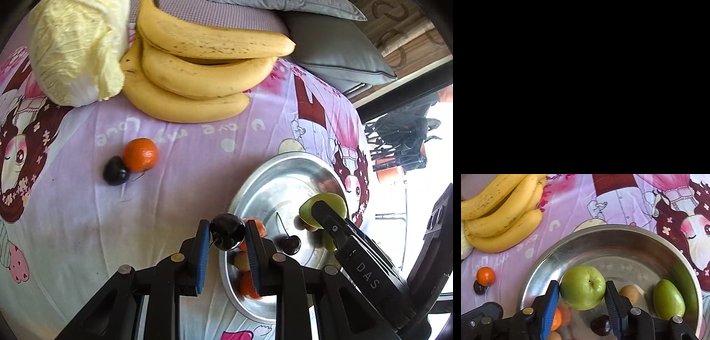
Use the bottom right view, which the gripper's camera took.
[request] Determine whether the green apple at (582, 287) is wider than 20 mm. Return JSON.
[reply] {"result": true}
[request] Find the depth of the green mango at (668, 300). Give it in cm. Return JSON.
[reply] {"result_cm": 13.0}
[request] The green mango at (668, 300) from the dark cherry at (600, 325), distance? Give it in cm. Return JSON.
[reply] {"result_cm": 8.4}
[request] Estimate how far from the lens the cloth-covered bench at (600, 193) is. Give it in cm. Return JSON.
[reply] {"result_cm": 24.1}
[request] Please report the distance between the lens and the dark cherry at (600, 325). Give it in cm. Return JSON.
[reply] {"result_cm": 14.9}
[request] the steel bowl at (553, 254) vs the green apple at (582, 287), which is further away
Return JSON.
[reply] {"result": "steel bowl"}
